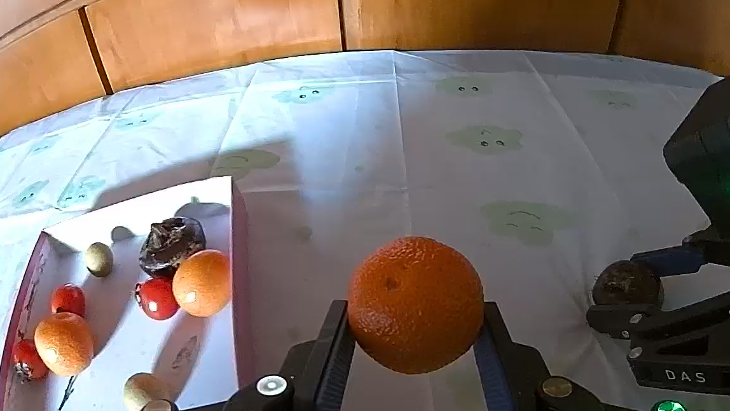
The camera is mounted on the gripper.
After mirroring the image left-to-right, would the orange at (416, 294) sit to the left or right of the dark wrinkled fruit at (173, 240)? Left
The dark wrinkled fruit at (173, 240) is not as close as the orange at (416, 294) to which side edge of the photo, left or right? Right
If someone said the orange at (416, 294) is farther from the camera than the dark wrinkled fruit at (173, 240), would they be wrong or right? Wrong
